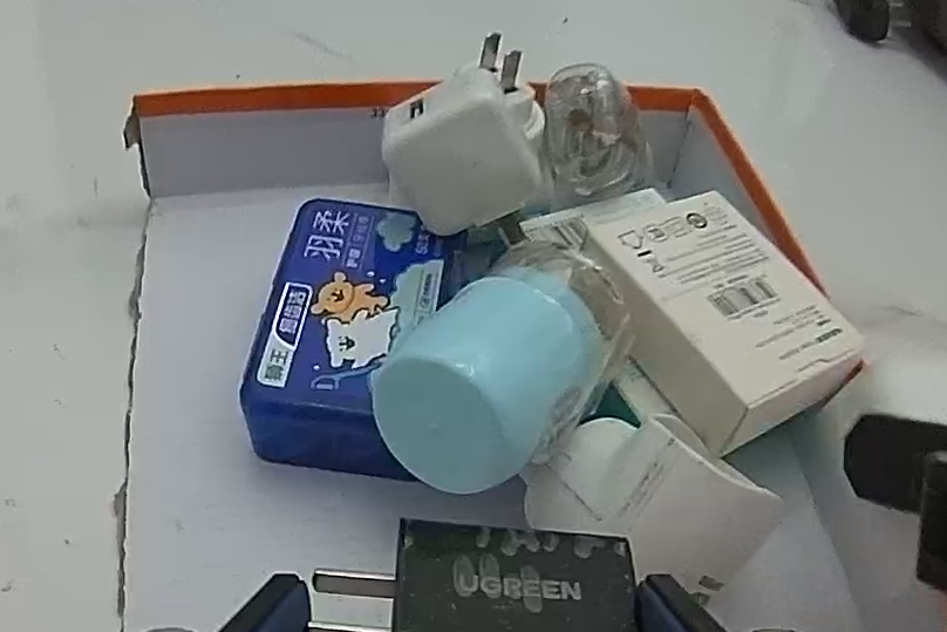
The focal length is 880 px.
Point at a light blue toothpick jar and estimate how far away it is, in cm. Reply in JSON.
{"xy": [479, 393], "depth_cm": 20.0}
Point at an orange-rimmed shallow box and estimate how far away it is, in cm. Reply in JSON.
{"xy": [264, 147], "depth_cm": 32.1}
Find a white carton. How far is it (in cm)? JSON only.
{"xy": [726, 311], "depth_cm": 24.6}
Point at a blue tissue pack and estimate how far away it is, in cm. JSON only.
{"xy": [315, 346], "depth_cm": 25.1}
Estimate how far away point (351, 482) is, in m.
0.263
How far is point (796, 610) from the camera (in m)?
0.254
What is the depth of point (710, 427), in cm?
23.8
